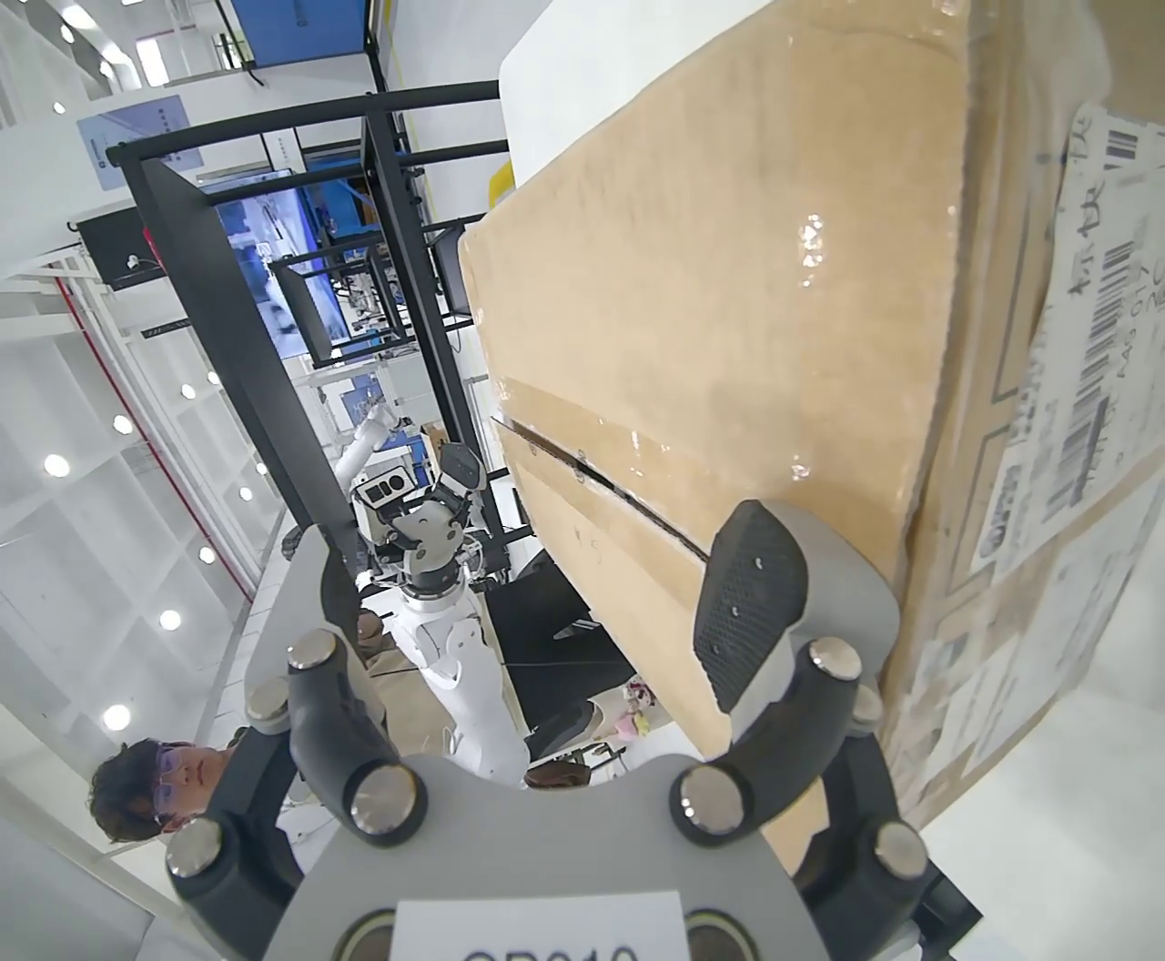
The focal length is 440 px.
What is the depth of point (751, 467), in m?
0.10
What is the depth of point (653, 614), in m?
0.19
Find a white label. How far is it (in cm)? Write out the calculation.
Pixel: (608, 925)
Edges: (394, 926), (684, 926)
Size in pixels = 684 − 394 = 290 px
Actual size ≈ 3.0 cm
Distance from the camera = focal length × actual size ÷ size in pixels = 440 × 3.0 ÷ 290 = 4.6 cm
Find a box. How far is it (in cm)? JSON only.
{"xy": [783, 278], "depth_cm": 7.6}
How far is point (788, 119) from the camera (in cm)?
6.4
